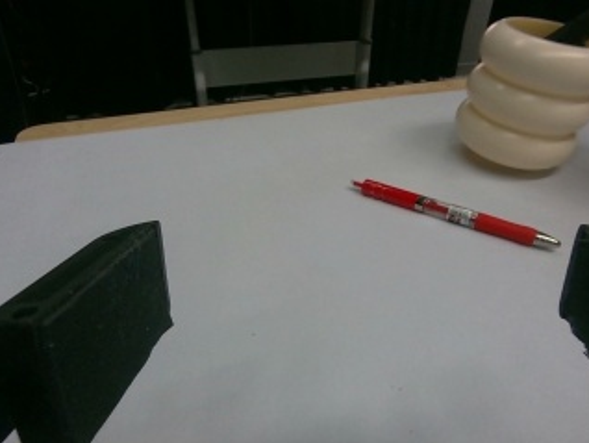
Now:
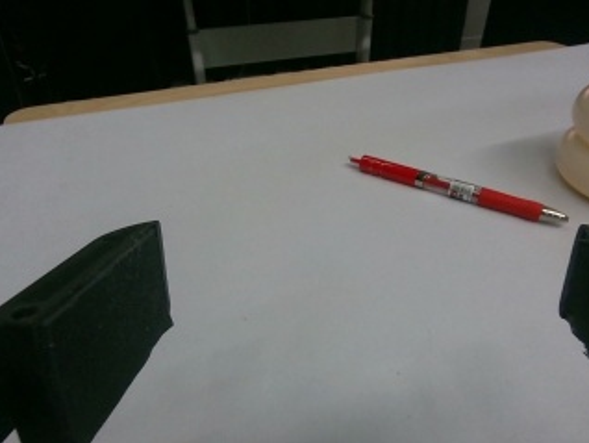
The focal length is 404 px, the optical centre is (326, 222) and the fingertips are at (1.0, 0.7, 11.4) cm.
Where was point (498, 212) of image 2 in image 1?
[494, 236]
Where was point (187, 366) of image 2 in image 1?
[185, 378]
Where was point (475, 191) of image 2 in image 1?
[472, 216]
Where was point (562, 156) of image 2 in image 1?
[557, 186]
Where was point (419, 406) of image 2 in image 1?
[420, 421]
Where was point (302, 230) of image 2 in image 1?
[305, 250]
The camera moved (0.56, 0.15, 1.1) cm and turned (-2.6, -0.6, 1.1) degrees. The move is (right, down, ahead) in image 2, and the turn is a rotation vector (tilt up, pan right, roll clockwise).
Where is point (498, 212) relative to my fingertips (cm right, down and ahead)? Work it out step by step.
Match in image 1: (494, 236)
Lens distortion: small
Without the rotation = (494, 236) rotated by (2.6, 0.6, -1.1) degrees = (499, 214)
Shift in y = 214 - 212 = 2 px, too small to triangulate
Estimated depth ≈ 26.3 cm
Right of the camera = (x - centre x) · depth / focal length = (498 - 326) · 26.3 / 404 = 11.2 cm
Down from the camera = (y - centre y) · depth / focal length = (212 - 222) · 26.3 / 404 = -0.7 cm
Offset = (right, down, depth) - fingertips = (11.2, -0.7, 26.3) - (1.0, 0.7, 11.4) = (10.2, -1.4, 14.9) cm
Between the fingers? no
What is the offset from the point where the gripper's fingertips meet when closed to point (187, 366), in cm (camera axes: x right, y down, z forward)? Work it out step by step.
Match in image 1: (185, 378)
Lens distortion: small
Without the rotation = (185, 378) rotated by (2.6, 0.6, -1.1) degrees = (195, 359)
Shift in x = 195 - 187 = 8 px, too small to triangulate
Estimated depth ≈ 17.3 cm
Right of the camera = (x - centre x) · depth / focal length = (187 - 326) · 17.3 / 404 = -6.0 cm
Down from the camera = (y - centre y) · depth / focal length = (366 - 222) · 17.3 / 404 = 6.2 cm
Offset = (right, down, depth) - fingertips = (-6.0, 6.2, 17.3) - (1.0, 0.7, 11.4) = (-7.0, 5.5, 5.9) cm
Between the fingers? no
